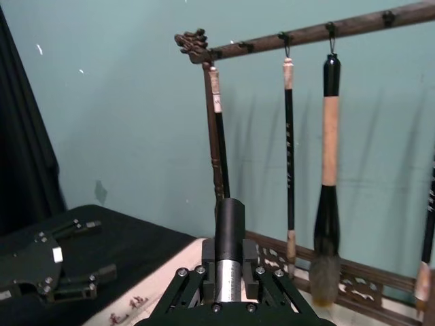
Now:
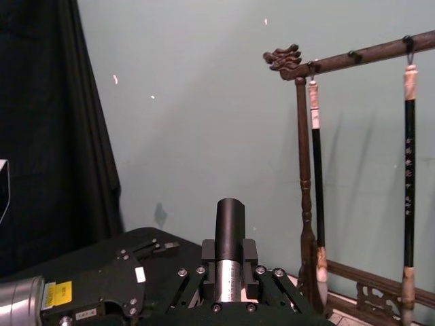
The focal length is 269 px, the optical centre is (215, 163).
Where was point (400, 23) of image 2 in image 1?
[299, 12]
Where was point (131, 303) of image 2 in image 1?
[47, 282]
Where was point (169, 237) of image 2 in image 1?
[110, 213]
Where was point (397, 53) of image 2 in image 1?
[279, 45]
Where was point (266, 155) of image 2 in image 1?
[193, 132]
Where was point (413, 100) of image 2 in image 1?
[290, 90]
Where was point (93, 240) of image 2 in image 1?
[32, 220]
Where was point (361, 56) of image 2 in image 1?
[253, 46]
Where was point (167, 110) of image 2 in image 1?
[97, 85]
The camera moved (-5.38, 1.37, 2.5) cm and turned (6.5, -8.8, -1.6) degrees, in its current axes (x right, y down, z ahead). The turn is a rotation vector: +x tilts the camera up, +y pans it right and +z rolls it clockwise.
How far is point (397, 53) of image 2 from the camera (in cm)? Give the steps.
In image 1: (279, 45)
Lens distortion: small
With the camera's turn undone = (279, 45) rotated by (-6.5, 8.8, 1.6) degrees = (324, 77)
Shift in x = 324 - 397 = -73 px
Pixels from centre = 324 - 215 = 109 px
Depth = (focal length * move right - pixels from centre * move ahead) / shift = (269 * (-5.38) - 109 * 2.5) / (-73) = (-1447.22 - 272.5) / (-73) = -1719.72 / (-73) = 23.6 cm
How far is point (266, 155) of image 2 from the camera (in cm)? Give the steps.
In image 1: (193, 132)
Lens distortion: small
With the camera's turn undone = (193, 132) rotated by (-6.5, 8.8, 1.6) degrees = (235, 163)
Shift in x = 235 - 266 = -31 px
Pixels from centre = 235 - 215 = 20 px
Depth = (focal length * move right - pixels from centre * move ahead) / shift = (269 * (-5.38) - 20 * 2.5) / (-31) = (-1447.22 - 50) / (-31) = -1497.22 / (-31) = 48.3 cm
